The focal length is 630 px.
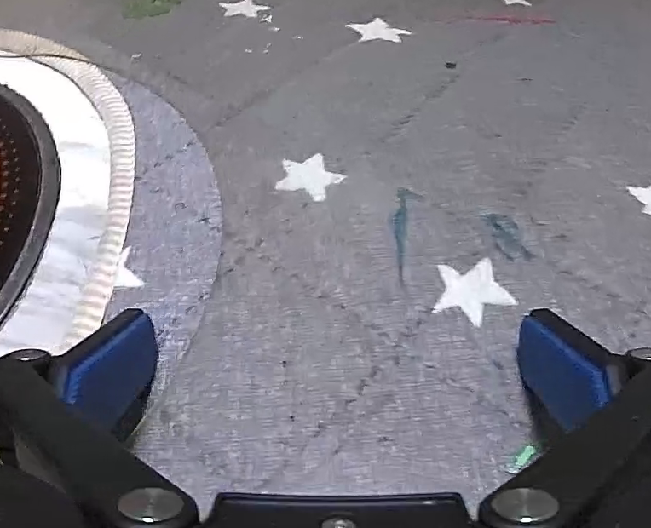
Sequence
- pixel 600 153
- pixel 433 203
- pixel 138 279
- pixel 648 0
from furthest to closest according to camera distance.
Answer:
pixel 648 0 > pixel 600 153 > pixel 433 203 > pixel 138 279

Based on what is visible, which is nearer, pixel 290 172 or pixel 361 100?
pixel 290 172

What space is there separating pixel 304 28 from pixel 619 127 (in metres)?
0.158

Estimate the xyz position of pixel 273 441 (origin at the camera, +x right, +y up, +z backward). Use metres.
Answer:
(-0.012, -0.042, -0.146)

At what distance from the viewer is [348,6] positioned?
321 mm

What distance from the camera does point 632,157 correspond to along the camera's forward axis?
0.755 feet

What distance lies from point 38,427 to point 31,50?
0.267 meters

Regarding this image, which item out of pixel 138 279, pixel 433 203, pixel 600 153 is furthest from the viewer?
pixel 600 153

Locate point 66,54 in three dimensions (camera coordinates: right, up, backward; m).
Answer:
(-0.126, 0.098, -0.279)

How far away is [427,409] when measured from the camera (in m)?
0.153

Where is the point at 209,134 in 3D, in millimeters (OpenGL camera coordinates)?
(-44, 48, -234)

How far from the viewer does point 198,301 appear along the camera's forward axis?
177 mm

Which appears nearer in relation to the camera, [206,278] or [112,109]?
[206,278]

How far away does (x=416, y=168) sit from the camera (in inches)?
8.70

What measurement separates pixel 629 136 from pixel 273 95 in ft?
0.491

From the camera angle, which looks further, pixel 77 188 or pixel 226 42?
pixel 226 42

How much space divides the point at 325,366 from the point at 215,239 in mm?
58

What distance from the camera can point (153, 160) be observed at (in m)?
0.223

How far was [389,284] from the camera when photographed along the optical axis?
0.598 feet

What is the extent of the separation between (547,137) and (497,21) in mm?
112

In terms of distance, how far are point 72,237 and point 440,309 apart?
0.388 feet

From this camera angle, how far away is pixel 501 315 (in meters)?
0.174

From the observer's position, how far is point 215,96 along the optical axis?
0.252m
